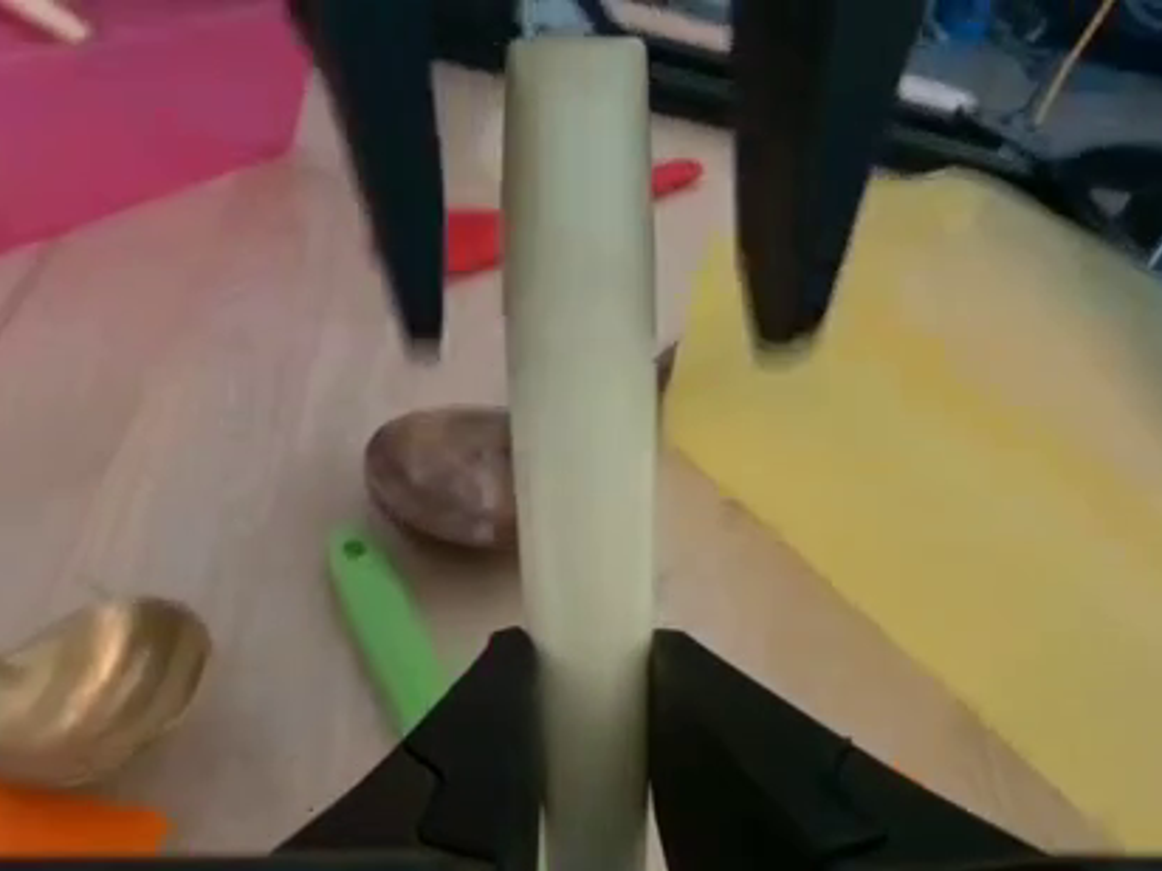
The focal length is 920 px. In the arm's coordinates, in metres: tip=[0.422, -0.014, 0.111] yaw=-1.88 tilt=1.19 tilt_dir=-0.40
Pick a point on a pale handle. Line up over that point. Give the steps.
Pale handle: pixel (579, 424)
Spot straight below the gripper: (587, 667)
Offset right in the picture ≈ -0.006 m
Offset up in the picture ≈ 0.015 m
Picture right, in the arm's axes = (cos(yaw), sin(yaw)) = (cos(-1.88), sin(-1.88)) = (-0.304, -0.953)
Picture up, in the arm's axes = (-sin(yaw), cos(yaw)) = (0.953, -0.304)
Move = offset right * picture right + offset up * picture up = -0.006 * (-0.304, -0.953) + 0.015 * (0.953, -0.304) = (0.016, 0.001) m
New position = tip + move = (0.422, -0.014) + (0.016, 0.001) = (0.438, -0.013) m
Distance to move = sqrt(0.016^2 + 0.001^2) = 0.016 m
Lined up already (within 0.02 m)? 0.016 < 0.02, so yes
